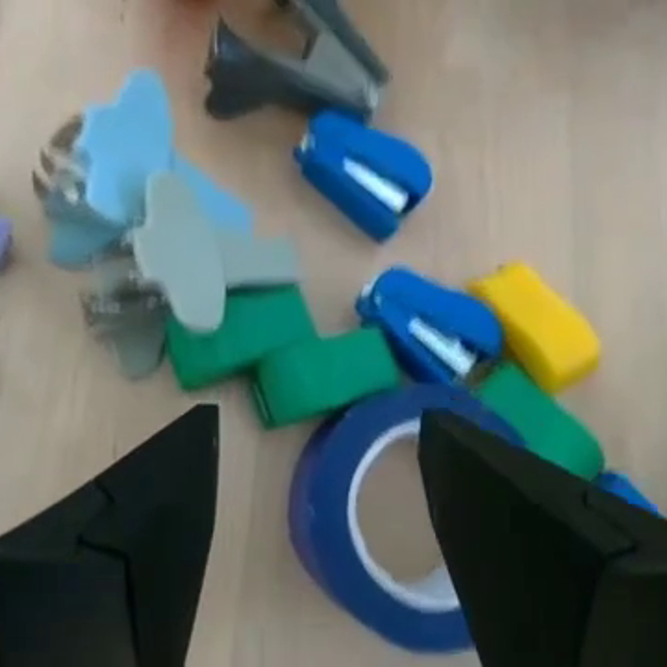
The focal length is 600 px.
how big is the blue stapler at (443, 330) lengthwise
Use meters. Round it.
About 0.03 meters, I think.
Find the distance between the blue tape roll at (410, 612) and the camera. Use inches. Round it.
Estimated at 5 inches.
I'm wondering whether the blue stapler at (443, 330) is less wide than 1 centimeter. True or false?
False
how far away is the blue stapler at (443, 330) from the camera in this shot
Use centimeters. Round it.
Estimated at 16 centimeters.
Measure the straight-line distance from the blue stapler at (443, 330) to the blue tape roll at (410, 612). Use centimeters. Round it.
7 centimeters
